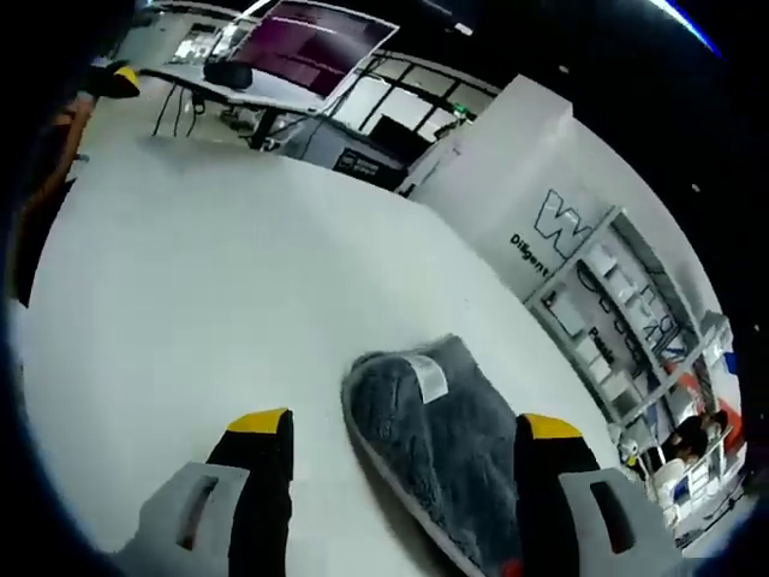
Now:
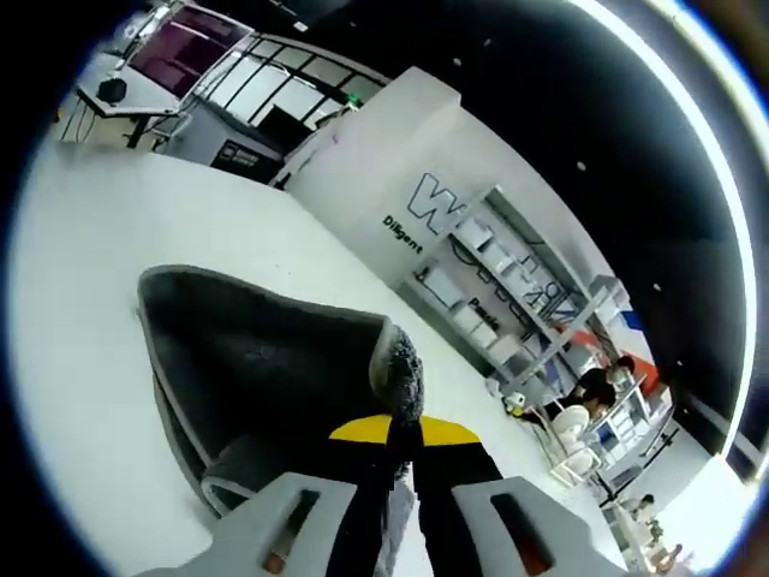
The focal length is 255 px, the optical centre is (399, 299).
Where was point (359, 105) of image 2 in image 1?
[470, 115]
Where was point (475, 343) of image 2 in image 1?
[592, 377]
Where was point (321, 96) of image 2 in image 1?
[429, 106]
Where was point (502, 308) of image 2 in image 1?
[619, 341]
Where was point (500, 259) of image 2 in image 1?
[623, 287]
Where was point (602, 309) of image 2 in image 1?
[709, 350]
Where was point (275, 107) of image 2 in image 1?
[384, 116]
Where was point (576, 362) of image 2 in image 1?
[677, 406]
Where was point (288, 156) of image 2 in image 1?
[412, 167]
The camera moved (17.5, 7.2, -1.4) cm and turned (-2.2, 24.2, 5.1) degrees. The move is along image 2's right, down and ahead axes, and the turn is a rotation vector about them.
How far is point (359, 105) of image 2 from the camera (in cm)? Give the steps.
In image 1: (470, 115)
Lens distortion: too large to triangulate
Depth ~ 282.0 cm
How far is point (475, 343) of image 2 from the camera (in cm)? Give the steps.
In image 1: (592, 377)
Lens distortion: too large to triangulate
Depth ~ 233.7 cm
